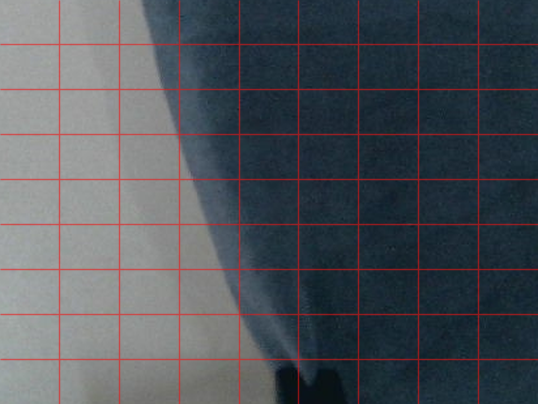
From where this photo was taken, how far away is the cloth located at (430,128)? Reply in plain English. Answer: Looking through the camera, the cloth located at (430,128) is about 18.8 centimeters away.
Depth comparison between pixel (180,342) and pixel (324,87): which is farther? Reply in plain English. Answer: For pixel (180,342) versus pixel (324,87), the deeper object is pixel (324,87).
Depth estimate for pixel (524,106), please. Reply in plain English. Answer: From the viewpoint of this photo, pixel (524,106) is 19.9 centimeters away.
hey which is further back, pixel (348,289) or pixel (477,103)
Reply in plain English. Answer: Looking at pixel (348,289) and pixel (477,103), the one further back is pixel (477,103).
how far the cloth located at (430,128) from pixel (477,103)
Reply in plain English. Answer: The actual distance between the cloth located at (430,128) and pixel (477,103) is close to 2.0 centimeters.
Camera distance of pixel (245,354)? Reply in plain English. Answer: The distance from the camera to pixel (245,354) is 15.8 centimeters.
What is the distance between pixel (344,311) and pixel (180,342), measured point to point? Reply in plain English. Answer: The direct distance between pixel (344,311) and pixel (180,342) works out to 4.4 centimeters.
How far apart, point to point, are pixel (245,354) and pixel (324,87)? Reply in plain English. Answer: The straight-line distance between pixel (245,354) and pixel (324,87) is 7.9 centimeters.
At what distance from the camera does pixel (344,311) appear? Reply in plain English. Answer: Measured from the camera, pixel (344,311) is 16.5 centimeters away.
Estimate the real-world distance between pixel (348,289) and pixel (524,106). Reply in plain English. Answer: The direct distance between pixel (348,289) and pixel (524,106) works out to 8.9 centimeters.
